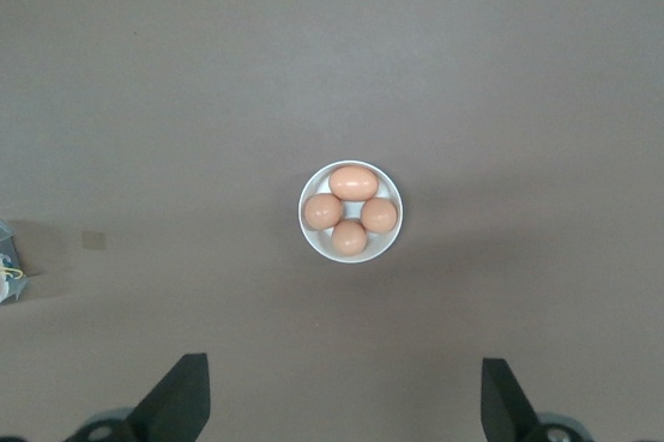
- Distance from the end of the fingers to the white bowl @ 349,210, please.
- 389 mm
